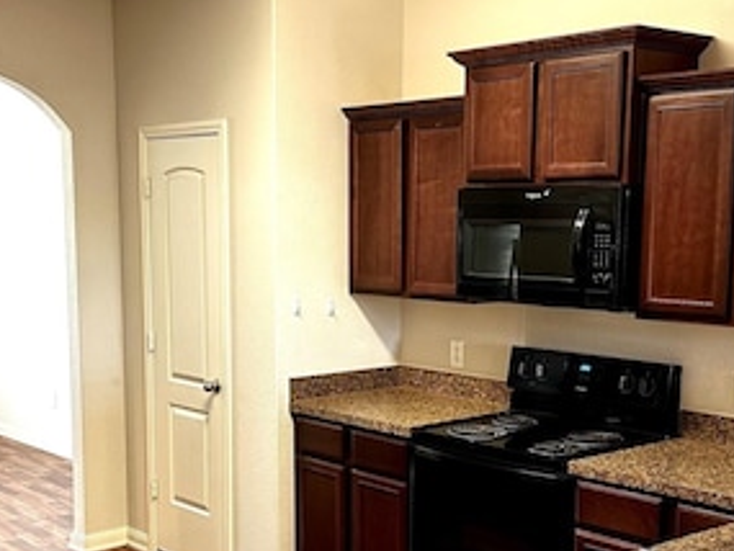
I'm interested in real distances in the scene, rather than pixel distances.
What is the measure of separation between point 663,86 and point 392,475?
5.67ft

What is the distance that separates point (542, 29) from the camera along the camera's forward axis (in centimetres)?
461

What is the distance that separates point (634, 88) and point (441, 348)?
165 cm

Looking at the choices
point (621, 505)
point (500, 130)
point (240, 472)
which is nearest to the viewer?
point (621, 505)

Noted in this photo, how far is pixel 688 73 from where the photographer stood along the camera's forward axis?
12.2ft

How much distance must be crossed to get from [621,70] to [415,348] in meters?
1.80

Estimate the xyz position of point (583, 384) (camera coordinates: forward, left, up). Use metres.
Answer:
(4.39, -0.82, -0.42)

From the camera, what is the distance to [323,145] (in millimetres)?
4966

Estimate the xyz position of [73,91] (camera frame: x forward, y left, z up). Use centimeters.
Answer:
(563, 140, 87)

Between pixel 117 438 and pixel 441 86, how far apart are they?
7.83 feet

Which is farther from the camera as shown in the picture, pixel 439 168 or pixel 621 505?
pixel 439 168

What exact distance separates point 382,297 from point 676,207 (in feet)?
5.74

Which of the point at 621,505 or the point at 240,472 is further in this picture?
the point at 240,472

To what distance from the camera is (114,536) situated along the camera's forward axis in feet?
19.0

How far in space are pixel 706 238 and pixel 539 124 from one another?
2.48 feet

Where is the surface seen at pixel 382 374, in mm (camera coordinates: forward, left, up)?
(5224, -69, -451)

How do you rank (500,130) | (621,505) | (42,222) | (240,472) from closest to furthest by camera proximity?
1. (621,505)
2. (500,130)
3. (240,472)
4. (42,222)

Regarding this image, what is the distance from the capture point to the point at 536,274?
4125 mm

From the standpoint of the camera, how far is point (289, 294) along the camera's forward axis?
4.87m

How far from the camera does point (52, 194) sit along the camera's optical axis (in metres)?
7.88

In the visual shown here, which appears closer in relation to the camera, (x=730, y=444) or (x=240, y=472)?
(x=730, y=444)

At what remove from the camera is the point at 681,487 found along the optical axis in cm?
336

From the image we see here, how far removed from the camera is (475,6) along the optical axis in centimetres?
487
